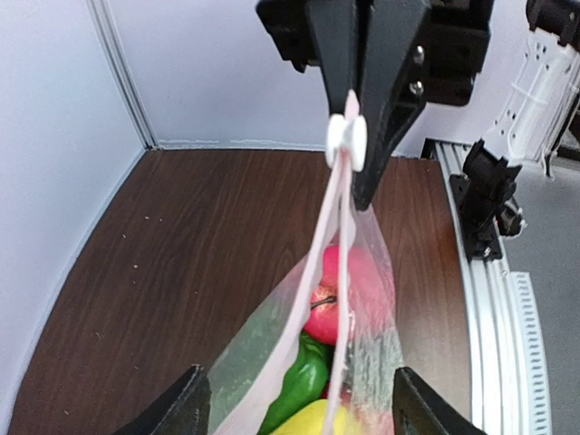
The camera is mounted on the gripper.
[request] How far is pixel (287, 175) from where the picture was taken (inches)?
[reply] 23
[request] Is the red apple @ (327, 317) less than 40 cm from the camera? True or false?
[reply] True.
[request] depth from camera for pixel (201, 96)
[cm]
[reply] 64
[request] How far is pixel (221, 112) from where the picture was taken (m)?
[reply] 0.67
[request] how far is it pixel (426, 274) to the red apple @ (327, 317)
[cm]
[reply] 29
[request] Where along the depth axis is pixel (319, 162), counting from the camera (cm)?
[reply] 61
